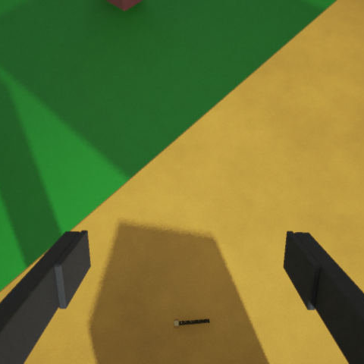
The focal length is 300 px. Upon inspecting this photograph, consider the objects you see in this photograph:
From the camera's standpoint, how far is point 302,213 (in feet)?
0.707

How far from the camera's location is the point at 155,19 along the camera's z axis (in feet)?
5.204

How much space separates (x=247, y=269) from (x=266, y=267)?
1.3 centimetres

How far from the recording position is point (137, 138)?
1.201 metres

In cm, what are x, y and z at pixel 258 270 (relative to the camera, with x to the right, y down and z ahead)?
(5.1, 5.8, 19.8)

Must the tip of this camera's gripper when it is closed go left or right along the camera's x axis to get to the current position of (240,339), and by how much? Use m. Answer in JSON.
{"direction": "right", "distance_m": 0.033}

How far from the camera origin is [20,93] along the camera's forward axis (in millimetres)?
1363

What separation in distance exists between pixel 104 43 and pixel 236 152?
4.903 feet

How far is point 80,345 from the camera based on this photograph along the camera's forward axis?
182 millimetres

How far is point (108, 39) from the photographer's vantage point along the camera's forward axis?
1.524 meters

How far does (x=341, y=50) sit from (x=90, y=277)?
0.311 metres

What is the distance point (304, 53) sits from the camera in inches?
11.77

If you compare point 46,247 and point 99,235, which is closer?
point 99,235

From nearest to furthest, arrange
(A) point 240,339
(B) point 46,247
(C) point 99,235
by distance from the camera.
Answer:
(A) point 240,339, (C) point 99,235, (B) point 46,247

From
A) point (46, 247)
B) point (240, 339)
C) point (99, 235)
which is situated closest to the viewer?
point (240, 339)

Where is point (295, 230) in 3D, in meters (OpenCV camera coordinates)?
(0.080, 0.034, 0.209)

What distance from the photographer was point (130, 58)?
1.443 m

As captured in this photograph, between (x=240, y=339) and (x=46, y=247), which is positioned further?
(x=46, y=247)

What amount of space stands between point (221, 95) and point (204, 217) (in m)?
1.153

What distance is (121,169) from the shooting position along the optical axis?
3.714 ft

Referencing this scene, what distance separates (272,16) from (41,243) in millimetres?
1517

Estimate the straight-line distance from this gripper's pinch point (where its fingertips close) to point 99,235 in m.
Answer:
0.122

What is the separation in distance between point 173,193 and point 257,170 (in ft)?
0.225

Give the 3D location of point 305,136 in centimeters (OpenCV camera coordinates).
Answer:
(10.4, -3.8, 24.9)

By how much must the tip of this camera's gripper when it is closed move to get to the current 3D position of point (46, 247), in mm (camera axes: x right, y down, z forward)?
(-450, 190, 887)
